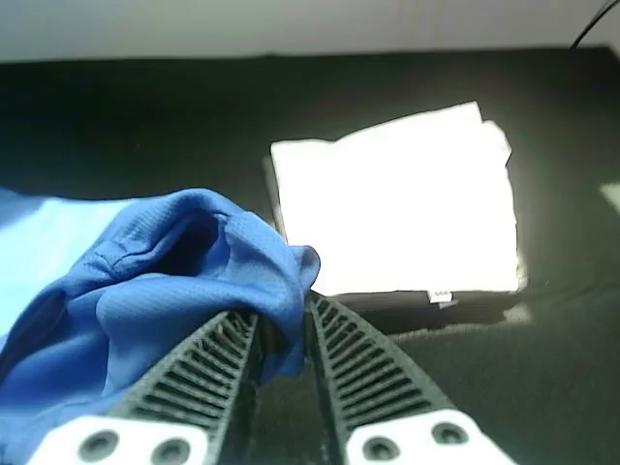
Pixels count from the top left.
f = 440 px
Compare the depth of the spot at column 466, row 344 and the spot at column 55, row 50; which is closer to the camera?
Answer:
That would be the spot at column 466, row 344.
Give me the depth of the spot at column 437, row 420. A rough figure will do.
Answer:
Approximately 8cm.
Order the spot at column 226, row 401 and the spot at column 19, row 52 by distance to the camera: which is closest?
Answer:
The spot at column 226, row 401 sits closer.
